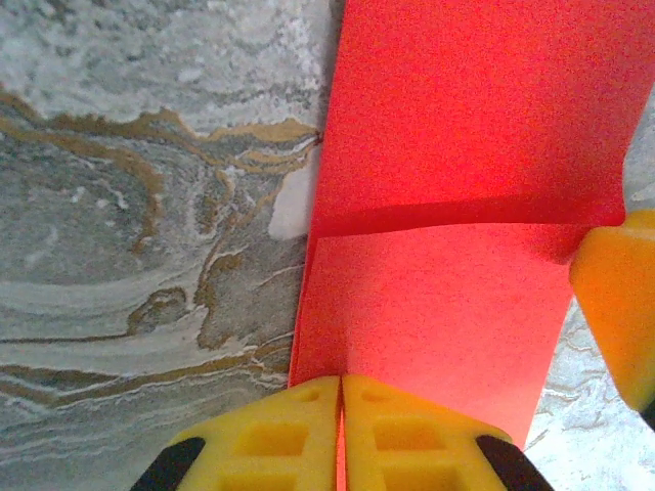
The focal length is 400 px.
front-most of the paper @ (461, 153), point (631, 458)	paper @ (461, 153)
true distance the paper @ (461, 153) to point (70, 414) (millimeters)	85
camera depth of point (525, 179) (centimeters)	9.6
